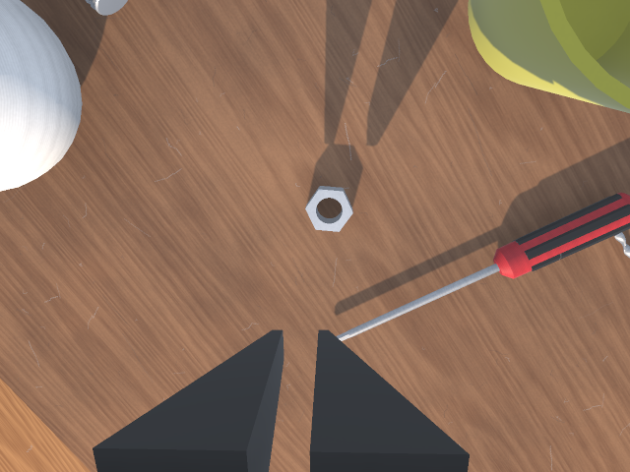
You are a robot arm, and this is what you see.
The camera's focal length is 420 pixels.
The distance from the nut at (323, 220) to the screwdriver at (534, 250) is 79 millimeters.
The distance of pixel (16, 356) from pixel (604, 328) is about 265 millimeters.
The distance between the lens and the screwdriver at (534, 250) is 156 millimeters.
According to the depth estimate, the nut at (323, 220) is 164 millimeters from the camera.
